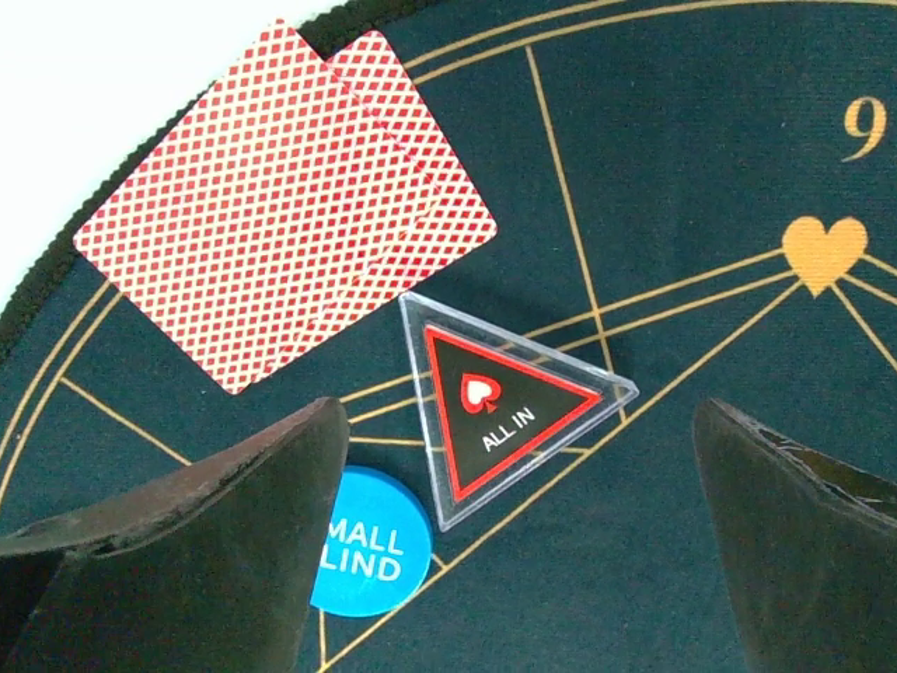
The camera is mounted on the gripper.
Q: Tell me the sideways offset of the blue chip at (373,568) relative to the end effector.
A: 1.8 inches to the left
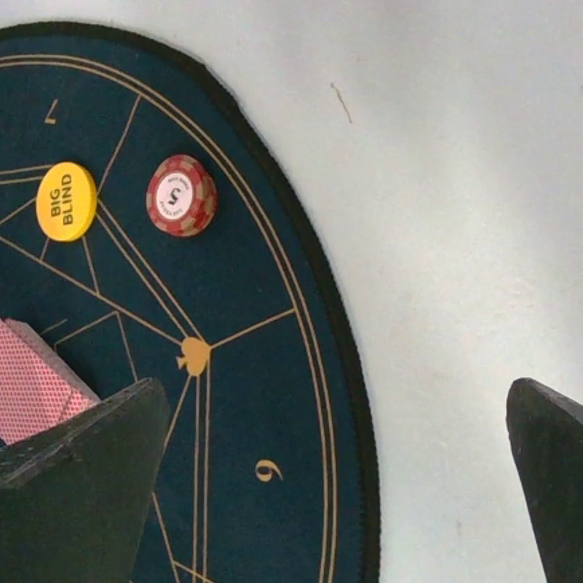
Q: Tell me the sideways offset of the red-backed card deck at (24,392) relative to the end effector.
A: 7.7 inches to the left
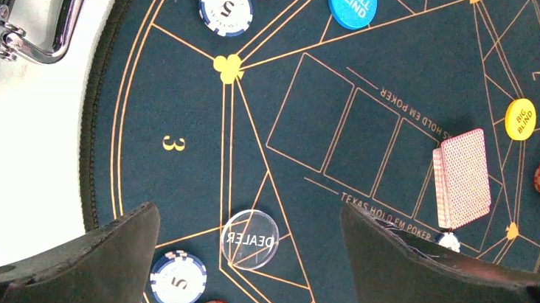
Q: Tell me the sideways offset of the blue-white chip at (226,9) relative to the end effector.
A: 0.6 inches to the left
